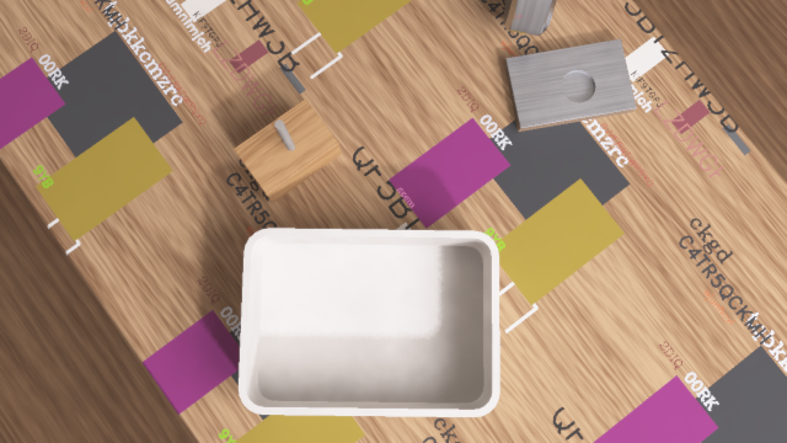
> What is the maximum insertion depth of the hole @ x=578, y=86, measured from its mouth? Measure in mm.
6 mm
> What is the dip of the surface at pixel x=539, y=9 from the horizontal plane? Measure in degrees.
55 degrees
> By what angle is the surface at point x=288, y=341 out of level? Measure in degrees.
0 degrees
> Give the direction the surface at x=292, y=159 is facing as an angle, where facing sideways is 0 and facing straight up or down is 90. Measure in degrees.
90 degrees
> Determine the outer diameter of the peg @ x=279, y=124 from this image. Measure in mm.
7 mm
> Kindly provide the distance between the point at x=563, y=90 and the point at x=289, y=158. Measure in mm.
247 mm
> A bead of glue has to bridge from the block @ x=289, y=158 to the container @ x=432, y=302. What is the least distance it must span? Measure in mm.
31 mm
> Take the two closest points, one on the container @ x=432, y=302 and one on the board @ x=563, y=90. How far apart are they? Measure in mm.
105 mm
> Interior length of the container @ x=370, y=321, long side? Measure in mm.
187 mm
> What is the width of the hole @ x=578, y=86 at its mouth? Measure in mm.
30 mm
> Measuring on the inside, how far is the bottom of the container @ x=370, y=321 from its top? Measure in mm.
55 mm
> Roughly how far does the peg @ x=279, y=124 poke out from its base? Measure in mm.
68 mm
